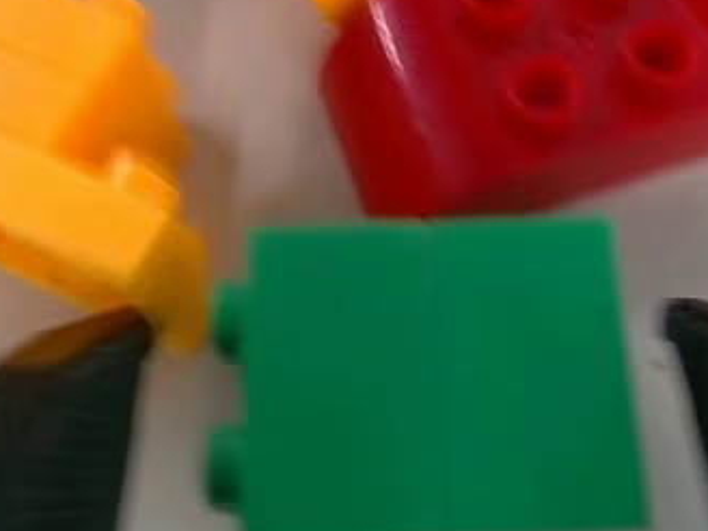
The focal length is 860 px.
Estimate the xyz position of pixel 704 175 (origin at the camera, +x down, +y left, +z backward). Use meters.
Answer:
(-0.013, -0.052, -0.125)

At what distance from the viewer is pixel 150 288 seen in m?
0.097

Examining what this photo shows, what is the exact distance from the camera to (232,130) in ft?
0.423

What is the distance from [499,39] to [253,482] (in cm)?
6.3

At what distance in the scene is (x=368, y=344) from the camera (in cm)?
9.2

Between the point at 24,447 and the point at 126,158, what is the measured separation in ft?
0.129

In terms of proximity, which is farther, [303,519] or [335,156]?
[335,156]

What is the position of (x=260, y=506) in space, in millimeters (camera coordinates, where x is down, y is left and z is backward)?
(25, 10, -88)

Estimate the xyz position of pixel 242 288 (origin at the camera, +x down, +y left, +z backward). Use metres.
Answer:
(0.003, 0.013, -0.098)

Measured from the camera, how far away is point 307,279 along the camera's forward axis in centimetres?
9.5

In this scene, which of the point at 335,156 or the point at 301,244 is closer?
the point at 301,244

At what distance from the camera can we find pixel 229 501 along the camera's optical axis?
0.092 meters

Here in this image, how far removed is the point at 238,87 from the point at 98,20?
0.108 feet

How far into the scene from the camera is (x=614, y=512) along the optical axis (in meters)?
0.087

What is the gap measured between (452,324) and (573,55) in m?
0.042

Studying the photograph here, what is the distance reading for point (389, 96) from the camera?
0.110m

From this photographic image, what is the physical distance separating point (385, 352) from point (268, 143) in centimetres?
4.9

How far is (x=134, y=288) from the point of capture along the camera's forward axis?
94 millimetres

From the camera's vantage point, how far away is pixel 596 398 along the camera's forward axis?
3.55 inches

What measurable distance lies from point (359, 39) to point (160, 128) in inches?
1.18
